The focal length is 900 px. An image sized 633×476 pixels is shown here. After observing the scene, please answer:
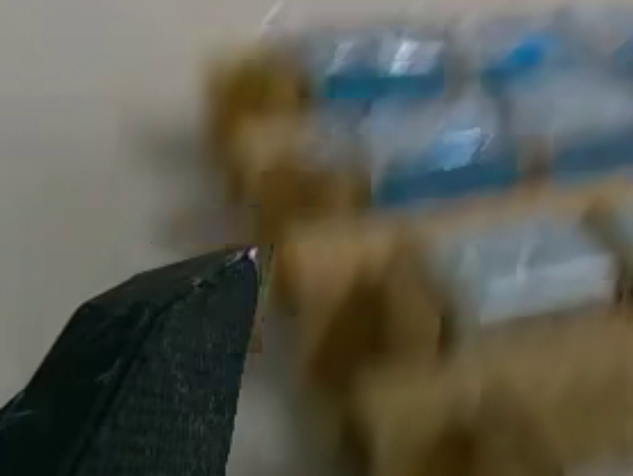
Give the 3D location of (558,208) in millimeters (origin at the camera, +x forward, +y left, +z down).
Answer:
(217, -61, -7)

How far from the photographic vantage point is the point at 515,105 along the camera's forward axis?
0.782 ft

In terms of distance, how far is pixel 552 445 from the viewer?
0.184 metres

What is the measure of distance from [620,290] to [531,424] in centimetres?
4.5

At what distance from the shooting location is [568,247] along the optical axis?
19.7cm

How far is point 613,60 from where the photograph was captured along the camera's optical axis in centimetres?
26.7

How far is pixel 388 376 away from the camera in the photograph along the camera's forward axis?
0.578ft

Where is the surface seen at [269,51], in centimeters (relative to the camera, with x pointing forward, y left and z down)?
(26.8, 1.3, -5.5)

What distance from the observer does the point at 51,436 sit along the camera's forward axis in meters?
0.069

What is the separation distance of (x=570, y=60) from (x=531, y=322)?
0.374ft

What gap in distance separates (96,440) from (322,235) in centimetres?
14.8

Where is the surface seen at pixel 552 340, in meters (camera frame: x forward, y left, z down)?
(0.186, -0.050, 0.022)

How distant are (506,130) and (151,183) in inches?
4.16

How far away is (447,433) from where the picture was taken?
0.571 ft

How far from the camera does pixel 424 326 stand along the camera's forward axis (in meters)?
0.193

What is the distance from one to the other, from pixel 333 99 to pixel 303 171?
0.098ft

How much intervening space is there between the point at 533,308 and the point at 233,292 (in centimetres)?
10.6

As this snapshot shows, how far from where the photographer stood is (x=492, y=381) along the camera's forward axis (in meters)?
0.175
